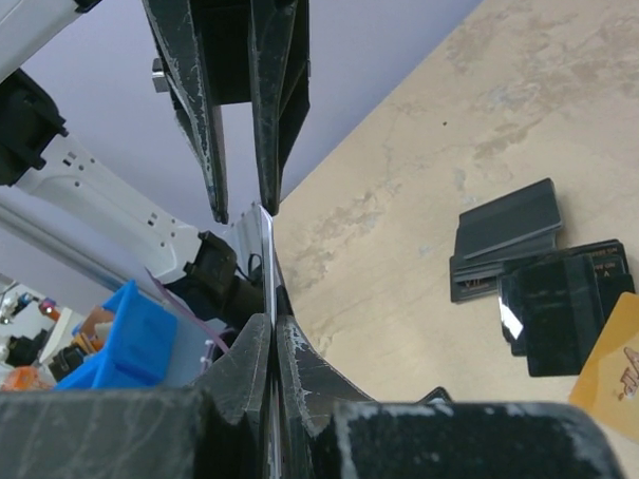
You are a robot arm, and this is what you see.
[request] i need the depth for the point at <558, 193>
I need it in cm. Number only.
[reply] 42.2
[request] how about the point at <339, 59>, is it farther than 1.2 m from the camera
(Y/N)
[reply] N
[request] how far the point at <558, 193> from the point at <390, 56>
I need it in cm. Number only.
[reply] 45.5
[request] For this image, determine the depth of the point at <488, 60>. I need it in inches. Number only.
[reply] 24.2
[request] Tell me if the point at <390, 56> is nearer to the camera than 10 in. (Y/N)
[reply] N
